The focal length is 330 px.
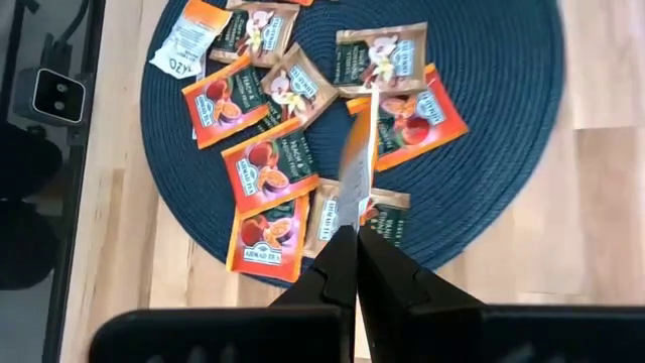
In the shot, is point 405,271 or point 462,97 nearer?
point 405,271

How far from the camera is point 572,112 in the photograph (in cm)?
24.0

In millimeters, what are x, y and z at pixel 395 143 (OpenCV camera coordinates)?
(53, -31, 260)

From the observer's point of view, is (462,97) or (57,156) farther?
(57,156)

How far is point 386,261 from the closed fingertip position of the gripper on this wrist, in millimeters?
32

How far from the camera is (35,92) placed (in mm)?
293

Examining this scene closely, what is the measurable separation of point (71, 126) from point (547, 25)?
0.445 m

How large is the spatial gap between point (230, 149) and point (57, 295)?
226mm

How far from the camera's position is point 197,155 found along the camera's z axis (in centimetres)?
30.3

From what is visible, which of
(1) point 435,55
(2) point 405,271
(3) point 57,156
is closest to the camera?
(2) point 405,271

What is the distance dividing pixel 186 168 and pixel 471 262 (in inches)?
10.10

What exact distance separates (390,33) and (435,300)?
0.263 m

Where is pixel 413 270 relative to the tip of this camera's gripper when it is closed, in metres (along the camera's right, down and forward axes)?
(0.008, 0.001, -0.037)

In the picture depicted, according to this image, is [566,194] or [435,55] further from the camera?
[435,55]

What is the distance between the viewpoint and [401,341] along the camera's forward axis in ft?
0.197

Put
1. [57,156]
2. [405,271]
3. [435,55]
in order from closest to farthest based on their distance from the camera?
[405,271]
[435,55]
[57,156]

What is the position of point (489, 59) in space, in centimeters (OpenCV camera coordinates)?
(12.7, -9.7, 25.7)

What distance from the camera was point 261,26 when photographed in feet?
0.987

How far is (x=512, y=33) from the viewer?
25.6cm

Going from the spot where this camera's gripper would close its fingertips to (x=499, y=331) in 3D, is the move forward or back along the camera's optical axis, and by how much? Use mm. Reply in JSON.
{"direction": "back", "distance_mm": 74}

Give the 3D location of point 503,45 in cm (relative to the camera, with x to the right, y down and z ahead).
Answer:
(13.8, -10.8, 25.6)

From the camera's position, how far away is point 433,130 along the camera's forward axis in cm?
25.4

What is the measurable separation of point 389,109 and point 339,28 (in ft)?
0.298

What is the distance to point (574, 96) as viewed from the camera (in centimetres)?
24.1

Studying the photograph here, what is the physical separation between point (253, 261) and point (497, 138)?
0.710 feet

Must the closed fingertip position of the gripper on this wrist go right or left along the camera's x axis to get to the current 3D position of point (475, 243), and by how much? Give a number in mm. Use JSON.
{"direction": "right", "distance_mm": 98}

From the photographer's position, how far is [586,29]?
24.7cm
